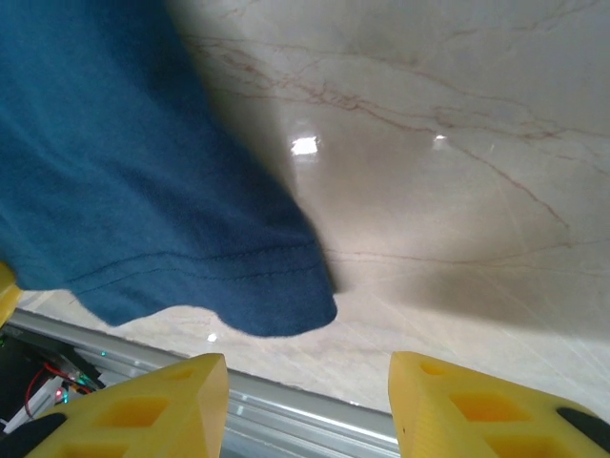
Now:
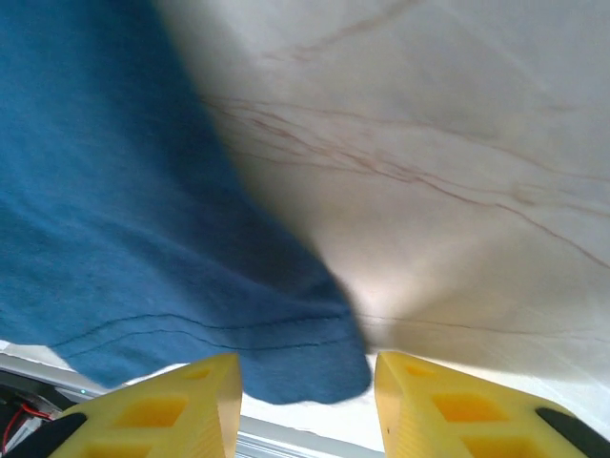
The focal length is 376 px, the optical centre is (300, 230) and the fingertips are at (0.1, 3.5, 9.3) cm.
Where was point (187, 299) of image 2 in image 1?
[177, 232]
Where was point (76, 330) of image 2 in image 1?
[86, 268]
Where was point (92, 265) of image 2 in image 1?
[100, 205]
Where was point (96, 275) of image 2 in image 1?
[103, 215]
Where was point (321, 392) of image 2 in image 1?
[288, 323]
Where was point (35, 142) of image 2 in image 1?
[48, 76]
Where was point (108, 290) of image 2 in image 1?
[113, 230]
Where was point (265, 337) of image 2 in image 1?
[242, 266]
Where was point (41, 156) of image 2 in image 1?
[53, 90]
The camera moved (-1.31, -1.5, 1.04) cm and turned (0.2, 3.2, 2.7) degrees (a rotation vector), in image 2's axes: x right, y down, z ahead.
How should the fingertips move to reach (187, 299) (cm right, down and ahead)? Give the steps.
Same point in image 1: (177, 232)
Lens distortion: small
With the camera's turn undone = (177, 232) rotated by (-0.2, -3.2, -2.7) degrees = (154, 240)
Shift in y = 240 − 299 = -59 px
Pixels from centre = 240 − 230 = 10 px
Depth = (focal length × move down − pixels from centre × move ahead) / shift = (376 × (-1.5) − 10 × 1.04) / (-59) = (-564 − 10.4) / (-59) = -574.4 / (-59) = 9.7 cm
Right of the camera = (x − centre x) × depth / focal length = (187 − 300) × 9.7 / 376 = -2.9 cm
Down from the camera = (y − centre y) × depth / focal length = (299 − 230) × 9.7 / 376 = 1.8 cm
From the fingertips = (right, down, depth) − fingertips = (-2.9, 1.8, 9.7) − (0.1, 3.5, 9.3) = (-3.0, -1.7, 0.4) cm
Between the fingers? maybe
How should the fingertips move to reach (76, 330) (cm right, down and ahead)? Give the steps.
Same point in image 1: (86, 268)
Lens distortion: small
With the camera's turn undone = (86, 268) rotated by (-0.2, -3.2, -2.7) degrees = (59, 282)
Shift in y = 282 − 330 = -48 px
Pixels from centre = 282 − 230 = 52 px
Depth = (focal length × move down − pixels from centre × move ahead) / shift = (376 × (-1.5) − 52 × 1.04) / (-48) = (-564 − 54.08) / (-48) = -618.08 / (-48) = 12.9 cm
Right of the camera = (x − centre x) × depth / focal length = (76 − 300) × 12.9 / 376 = -7.7 cm
Down from the camera = (y − centre y) × depth / focal length = (330 − 230) × 12.9 / 376 = 3.4 cm
From the fingertips = (right, down, depth) − fingertips = (-7.7, 3.4, 12.9) − (0.1, 3.5, 9.3) = (-7.8, -0.1, 3.6) cm
Between the fingers? no
